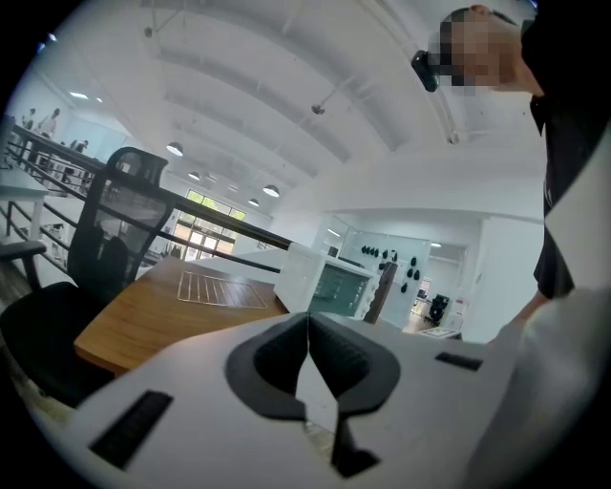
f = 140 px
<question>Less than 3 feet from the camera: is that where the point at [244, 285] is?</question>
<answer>Yes</answer>
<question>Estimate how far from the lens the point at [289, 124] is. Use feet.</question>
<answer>About 9.6 feet.</answer>
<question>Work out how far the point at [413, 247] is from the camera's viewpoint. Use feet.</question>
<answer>Approximately 11.3 feet.</answer>
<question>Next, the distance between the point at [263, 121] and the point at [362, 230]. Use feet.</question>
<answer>They're about 14.9 feet apart.</answer>
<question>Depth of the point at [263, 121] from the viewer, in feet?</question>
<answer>Depth: 9.8 feet.</answer>
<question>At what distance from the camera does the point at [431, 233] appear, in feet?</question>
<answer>10.4 feet from the camera.</answer>
